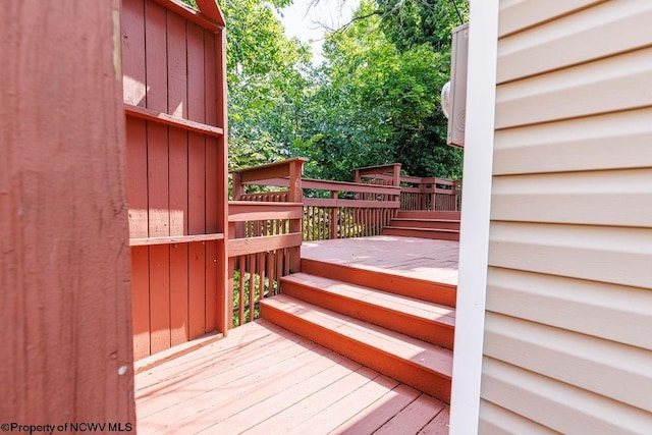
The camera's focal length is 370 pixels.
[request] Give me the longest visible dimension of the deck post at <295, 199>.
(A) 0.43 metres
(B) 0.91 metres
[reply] (B) 0.91 metres
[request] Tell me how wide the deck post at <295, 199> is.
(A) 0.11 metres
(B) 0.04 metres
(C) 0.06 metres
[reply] (A) 0.11 metres
